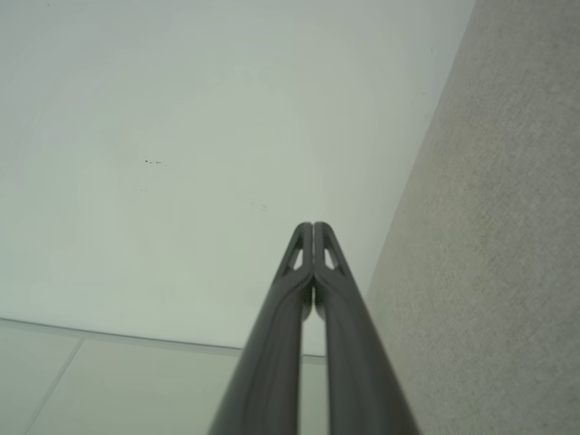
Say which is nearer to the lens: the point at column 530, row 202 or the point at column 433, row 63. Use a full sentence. Between the point at column 530, row 202 and the point at column 433, row 63, the one more in the foreground is the point at column 530, row 202.
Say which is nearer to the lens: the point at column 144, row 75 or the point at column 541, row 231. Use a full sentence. Between the point at column 144, row 75 and the point at column 541, row 231, the one more in the foreground is the point at column 541, row 231.
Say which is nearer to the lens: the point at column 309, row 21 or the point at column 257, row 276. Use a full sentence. Between the point at column 309, row 21 and the point at column 257, row 276, the one more in the foreground is the point at column 309, row 21.
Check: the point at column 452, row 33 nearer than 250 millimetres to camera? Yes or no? no
